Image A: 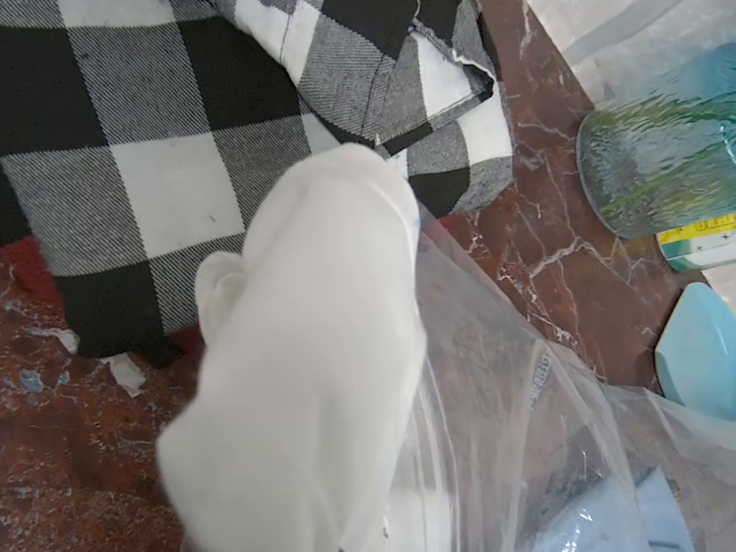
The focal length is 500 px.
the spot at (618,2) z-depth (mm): 501
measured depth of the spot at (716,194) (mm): 435
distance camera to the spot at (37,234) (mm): 158
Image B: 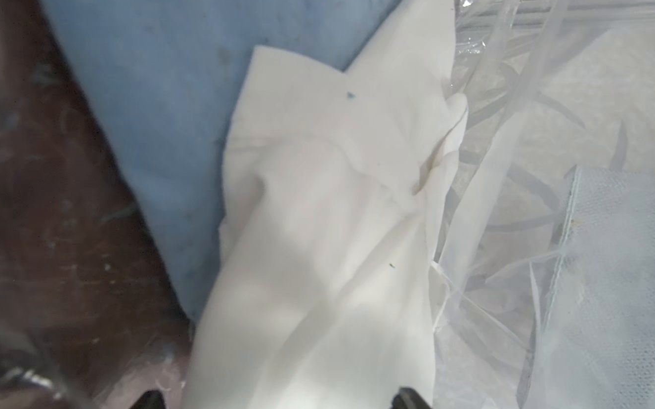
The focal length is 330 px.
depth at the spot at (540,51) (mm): 678
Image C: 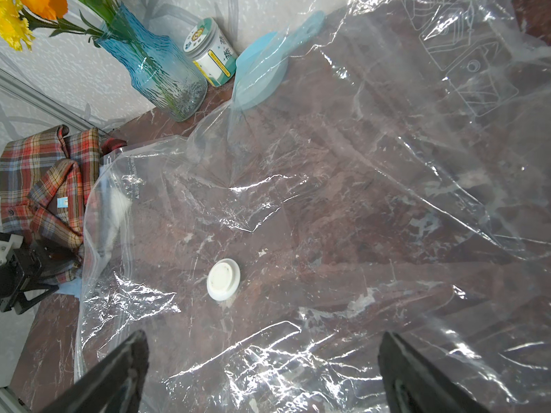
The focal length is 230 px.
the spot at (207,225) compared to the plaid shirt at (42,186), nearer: spot at (207,225)
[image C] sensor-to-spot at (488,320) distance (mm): 196
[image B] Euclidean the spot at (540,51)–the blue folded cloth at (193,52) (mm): 762
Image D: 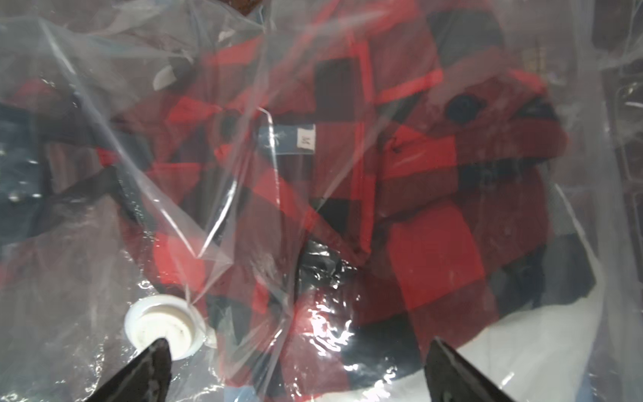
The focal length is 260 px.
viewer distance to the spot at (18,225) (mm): 118
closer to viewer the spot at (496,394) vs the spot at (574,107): spot at (496,394)
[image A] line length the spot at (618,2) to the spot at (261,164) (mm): 446
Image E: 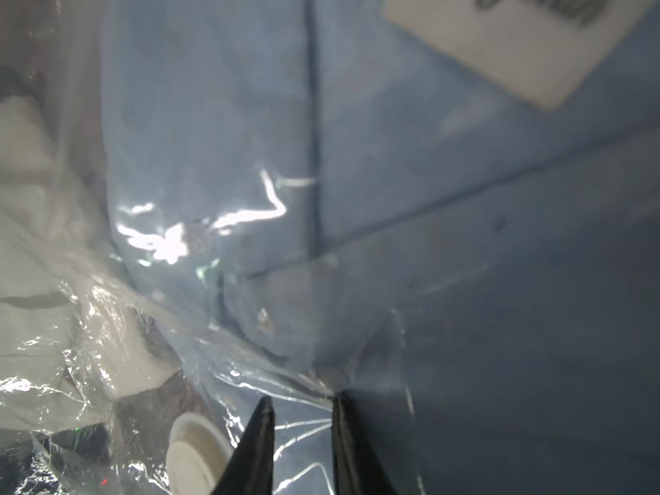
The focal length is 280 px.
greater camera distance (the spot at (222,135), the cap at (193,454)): cap at (193,454)
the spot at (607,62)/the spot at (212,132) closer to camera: spot at (607,62)
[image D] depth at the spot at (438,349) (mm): 90
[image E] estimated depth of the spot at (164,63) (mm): 69
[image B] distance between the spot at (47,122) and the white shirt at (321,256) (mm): 76
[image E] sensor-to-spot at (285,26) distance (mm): 57
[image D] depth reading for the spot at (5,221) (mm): 115
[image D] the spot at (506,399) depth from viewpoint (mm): 69
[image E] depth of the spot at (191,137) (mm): 70
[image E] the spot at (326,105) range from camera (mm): 59
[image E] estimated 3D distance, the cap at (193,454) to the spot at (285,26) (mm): 164
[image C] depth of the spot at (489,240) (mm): 212
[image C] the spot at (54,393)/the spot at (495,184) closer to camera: spot at (495,184)
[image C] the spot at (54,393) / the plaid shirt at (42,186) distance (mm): 408
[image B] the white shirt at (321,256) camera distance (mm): 102
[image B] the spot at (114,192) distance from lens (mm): 80
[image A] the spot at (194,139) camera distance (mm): 188
